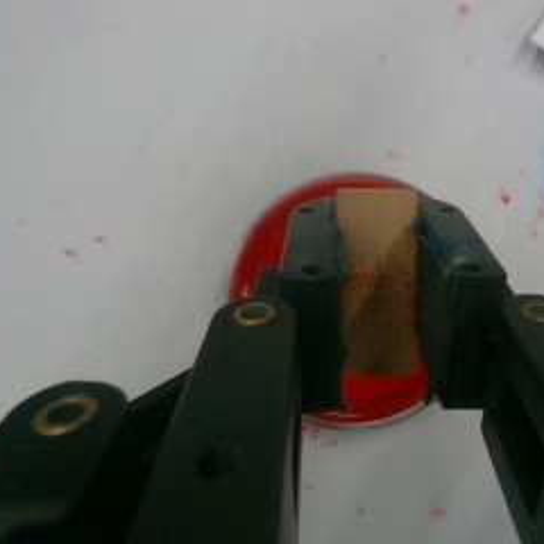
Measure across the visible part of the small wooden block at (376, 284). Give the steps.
True size ≈ 3.9 cm
Endpoints: (376, 189), (376, 375)
Size in the image = 375 − 189 = 186 px
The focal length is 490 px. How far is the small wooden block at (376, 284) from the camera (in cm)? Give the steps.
Depth = focal length × true size / size in the image = 490 × 3.9 / 186 = 10.3 cm
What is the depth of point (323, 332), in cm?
8.3
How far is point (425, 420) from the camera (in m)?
0.16
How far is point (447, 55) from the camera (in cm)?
17.5
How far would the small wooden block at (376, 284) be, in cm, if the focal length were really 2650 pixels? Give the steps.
Depth = focal length × true size / size in the image = 2650 × 3.9 / 186 = 55.6 cm
